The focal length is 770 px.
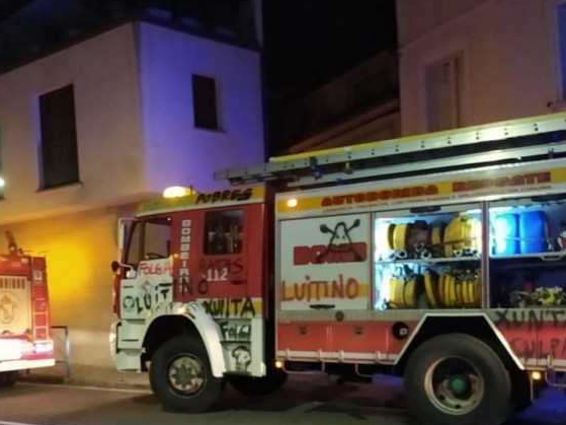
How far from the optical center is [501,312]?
7.75 metres

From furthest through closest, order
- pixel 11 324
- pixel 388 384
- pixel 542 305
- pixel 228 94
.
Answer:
pixel 228 94, pixel 11 324, pixel 388 384, pixel 542 305

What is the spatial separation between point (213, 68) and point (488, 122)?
6.29 m

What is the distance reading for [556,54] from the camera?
11894 millimetres

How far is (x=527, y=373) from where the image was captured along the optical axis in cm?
789

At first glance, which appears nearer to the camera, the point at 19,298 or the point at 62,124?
the point at 19,298

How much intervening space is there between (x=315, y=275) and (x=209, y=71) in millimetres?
8581

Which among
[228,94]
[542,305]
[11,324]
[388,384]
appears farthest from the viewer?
[228,94]

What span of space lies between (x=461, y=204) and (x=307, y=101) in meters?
12.0

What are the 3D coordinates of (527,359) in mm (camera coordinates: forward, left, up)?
(7586, -2396, -1442)

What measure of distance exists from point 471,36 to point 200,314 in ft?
23.5

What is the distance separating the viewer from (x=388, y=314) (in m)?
8.40

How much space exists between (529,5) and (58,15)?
11883mm

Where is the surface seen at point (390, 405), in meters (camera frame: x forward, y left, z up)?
(9.99, -1.39, -2.50)

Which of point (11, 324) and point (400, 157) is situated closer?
point (400, 157)

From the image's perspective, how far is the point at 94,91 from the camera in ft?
51.6

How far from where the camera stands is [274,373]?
34.0 ft

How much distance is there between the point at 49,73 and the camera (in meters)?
16.7

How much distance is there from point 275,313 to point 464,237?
8.01 feet

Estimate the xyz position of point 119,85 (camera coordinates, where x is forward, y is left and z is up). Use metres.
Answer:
(15.19, 3.22, 2.50)

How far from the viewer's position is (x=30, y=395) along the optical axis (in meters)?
12.8

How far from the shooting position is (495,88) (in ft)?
42.3

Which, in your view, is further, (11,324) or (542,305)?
(11,324)
